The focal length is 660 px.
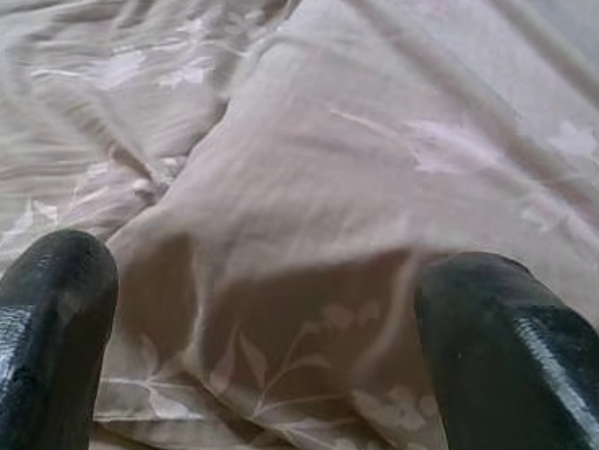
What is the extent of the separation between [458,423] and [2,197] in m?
0.41

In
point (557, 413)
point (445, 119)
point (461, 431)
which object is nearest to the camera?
point (557, 413)

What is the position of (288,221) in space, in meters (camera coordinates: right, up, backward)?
(-0.006, 0.001, -0.314)

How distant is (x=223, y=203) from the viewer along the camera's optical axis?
32.1 cm

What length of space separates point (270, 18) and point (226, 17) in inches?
1.52

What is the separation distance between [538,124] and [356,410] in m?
0.17

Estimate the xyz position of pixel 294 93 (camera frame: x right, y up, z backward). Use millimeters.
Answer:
(-4, 75, -375)

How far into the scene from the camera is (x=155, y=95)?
0.50 metres

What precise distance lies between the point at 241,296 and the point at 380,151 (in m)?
0.10

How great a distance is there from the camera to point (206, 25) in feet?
1.85

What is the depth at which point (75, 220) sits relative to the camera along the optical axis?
1.355 ft

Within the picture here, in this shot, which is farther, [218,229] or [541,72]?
[541,72]

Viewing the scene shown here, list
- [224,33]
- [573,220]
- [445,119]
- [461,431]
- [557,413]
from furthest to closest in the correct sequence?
[224,33] → [445,119] → [573,220] → [461,431] → [557,413]

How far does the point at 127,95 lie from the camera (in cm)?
50.2

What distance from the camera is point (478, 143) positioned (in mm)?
337

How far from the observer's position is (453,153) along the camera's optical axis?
13.16 inches

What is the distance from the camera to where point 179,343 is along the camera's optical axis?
13.26 inches

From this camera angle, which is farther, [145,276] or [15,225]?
[15,225]

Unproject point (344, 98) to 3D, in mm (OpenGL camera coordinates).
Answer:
(24, 70, -367)

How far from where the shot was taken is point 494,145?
0.34m

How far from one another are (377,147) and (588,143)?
99 mm

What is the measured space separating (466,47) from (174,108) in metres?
0.22
